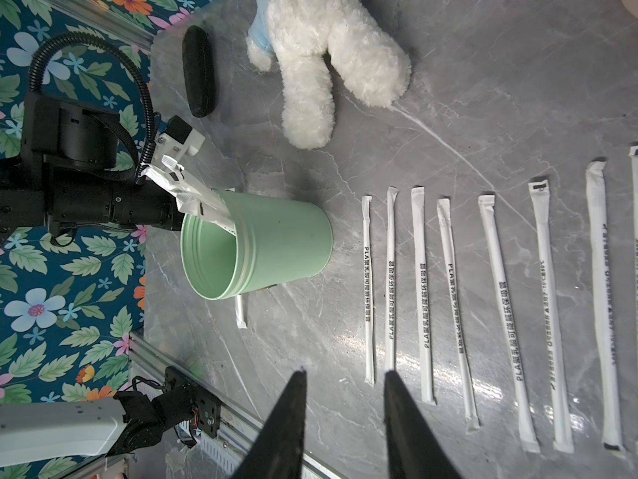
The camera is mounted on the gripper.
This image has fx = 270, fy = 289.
Q1. What's the depth of the spot at 268,266 in this frame? Round it. Spell it out.
A1. twelve inches

Q2. Say the depth of the spot at 490,24. Round it. Spell it out.
A2. ten inches

Q3. How much further away from here is the spot at 31,431 than the spot at 494,399? Round it. Spell it out.
A3. five inches

Q4. In terms of distance to the camera, which is greater: the spot at 287,368 or the spot at 113,268?
A4. the spot at 113,268

Q5. From this vantage point, how far off is the spot at 258,387? Round it. Spell it out.
A5. nineteen inches

Q6. How distant is the spot at 258,387 from the spot at 490,24? Round it. Spell it out.
A6. twenty-two inches

